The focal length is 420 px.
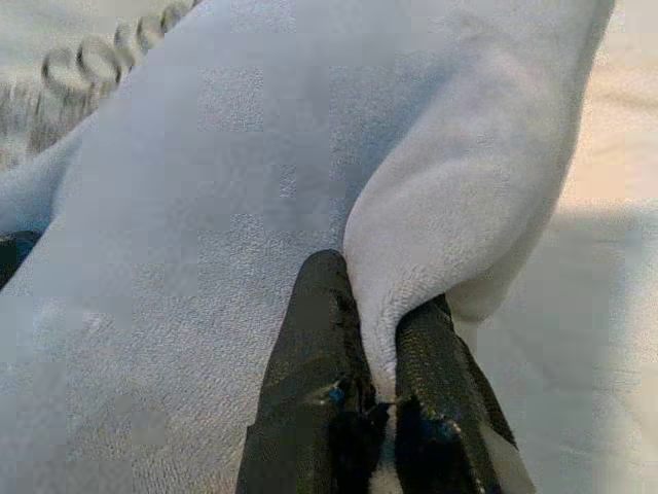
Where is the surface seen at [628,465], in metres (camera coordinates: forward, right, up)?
(0.221, 0.156, -0.113)

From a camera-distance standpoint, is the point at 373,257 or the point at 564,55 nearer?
the point at 373,257

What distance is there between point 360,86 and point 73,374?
0.308 feet

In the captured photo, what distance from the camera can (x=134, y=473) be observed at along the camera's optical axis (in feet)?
0.232

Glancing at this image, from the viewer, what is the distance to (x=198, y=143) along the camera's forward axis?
111mm

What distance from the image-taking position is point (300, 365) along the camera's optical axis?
62mm

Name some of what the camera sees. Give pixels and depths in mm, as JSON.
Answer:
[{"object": "pillow", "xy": [411, 268], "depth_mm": 71}]

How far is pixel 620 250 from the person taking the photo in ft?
1.037

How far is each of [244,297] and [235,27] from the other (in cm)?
8.6

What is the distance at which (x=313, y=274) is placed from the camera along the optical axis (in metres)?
0.078

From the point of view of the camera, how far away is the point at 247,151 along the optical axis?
109mm

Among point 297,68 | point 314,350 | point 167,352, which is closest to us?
point 314,350

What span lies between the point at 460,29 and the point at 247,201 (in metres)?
0.078

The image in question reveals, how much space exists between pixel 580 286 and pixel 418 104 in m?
0.264

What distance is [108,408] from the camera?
0.076 m

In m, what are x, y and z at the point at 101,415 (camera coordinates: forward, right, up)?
(0.075, -0.041, -0.030)

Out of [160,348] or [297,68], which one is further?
[297,68]

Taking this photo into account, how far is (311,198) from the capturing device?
0.342 feet
